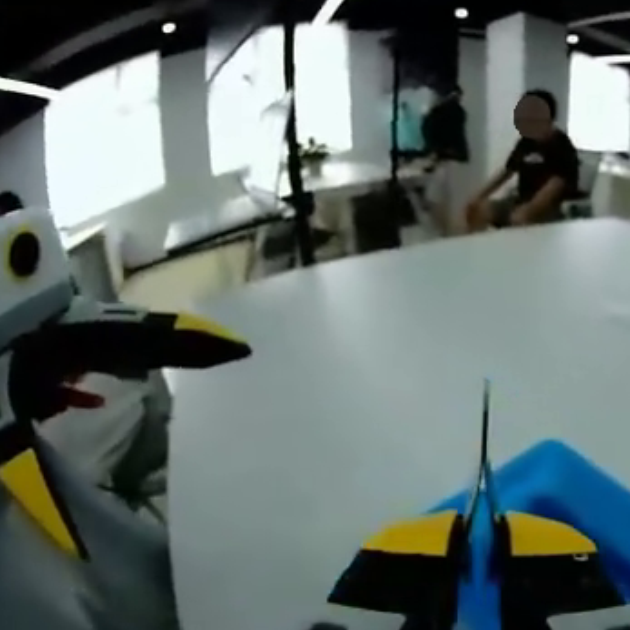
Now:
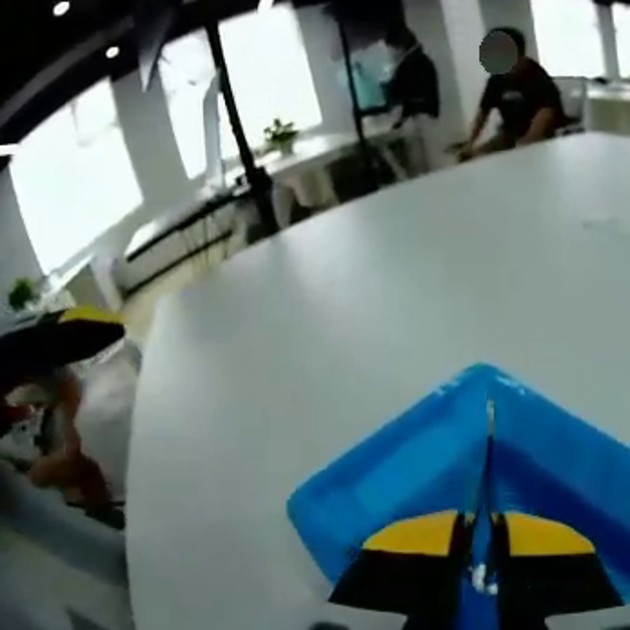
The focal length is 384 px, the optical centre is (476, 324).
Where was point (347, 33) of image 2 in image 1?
[400, 70]
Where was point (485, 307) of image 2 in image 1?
[525, 382]
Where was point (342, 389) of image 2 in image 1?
[402, 435]
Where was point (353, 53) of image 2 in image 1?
[402, 91]
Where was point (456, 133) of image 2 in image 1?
[477, 183]
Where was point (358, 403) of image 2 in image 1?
[418, 450]
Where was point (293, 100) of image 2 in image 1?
[329, 122]
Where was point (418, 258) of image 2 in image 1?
[462, 324]
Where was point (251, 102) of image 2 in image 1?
hidden
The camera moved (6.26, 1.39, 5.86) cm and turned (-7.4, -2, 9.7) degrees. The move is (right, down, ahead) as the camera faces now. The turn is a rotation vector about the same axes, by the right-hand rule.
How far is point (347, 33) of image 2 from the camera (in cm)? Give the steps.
Same point in image 1: (400, 70)
Lens distortion: too large to triangulate
Depth ≈ 131.8 cm
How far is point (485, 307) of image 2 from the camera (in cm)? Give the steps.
Same point in image 1: (525, 382)
Lens distortion: small
Without the rotation = (525, 382) rotated by (7.4, 2, -9.7) degrees = (543, 322)
Disparity in x = 543 - 485 = 58 px
Pixels from centre = 543 - 476 = 67 px
Depth = (focal length · move right - pixels from centre · move ahead) / disparity = (384 · 6.26 - 67 · 5.86) / 58 = (2403.84 - 392.62) / 58 = 2011.22 / 58 = 34.7 cm
